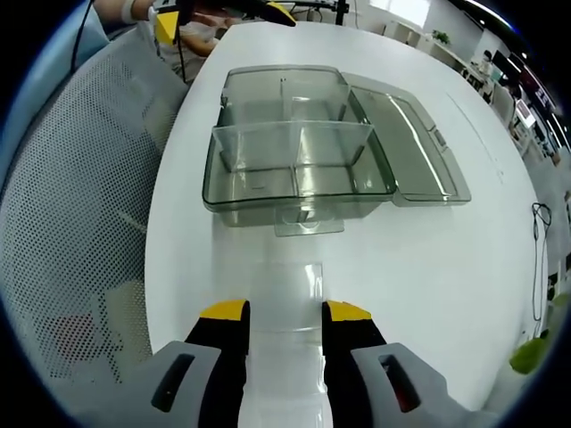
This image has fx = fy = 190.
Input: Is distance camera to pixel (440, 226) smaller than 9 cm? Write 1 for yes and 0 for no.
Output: 0
